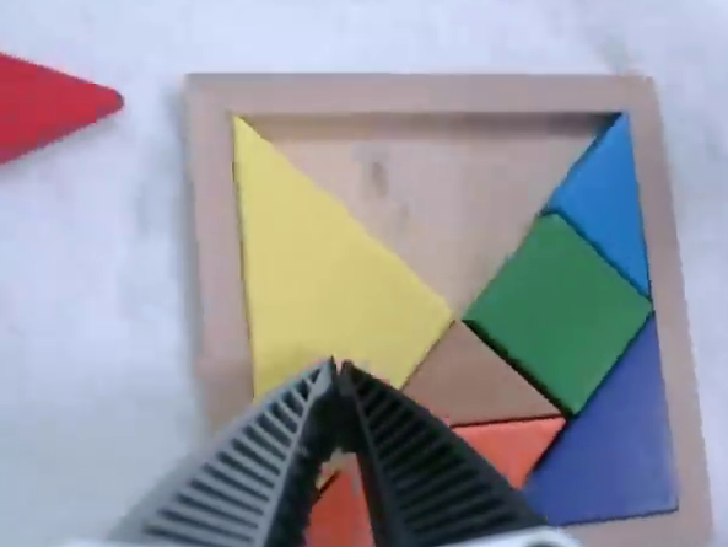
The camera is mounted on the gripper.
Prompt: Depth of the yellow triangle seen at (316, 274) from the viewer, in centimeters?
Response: 13.3 centimeters

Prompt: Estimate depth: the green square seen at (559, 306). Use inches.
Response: 5.4 inches

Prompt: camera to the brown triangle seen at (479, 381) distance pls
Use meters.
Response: 0.135 meters

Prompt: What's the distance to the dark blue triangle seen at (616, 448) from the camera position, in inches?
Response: 5.4 inches

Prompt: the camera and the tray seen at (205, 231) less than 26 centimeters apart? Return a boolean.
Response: True

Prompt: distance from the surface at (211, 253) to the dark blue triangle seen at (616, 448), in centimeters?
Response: 11.0 centimeters

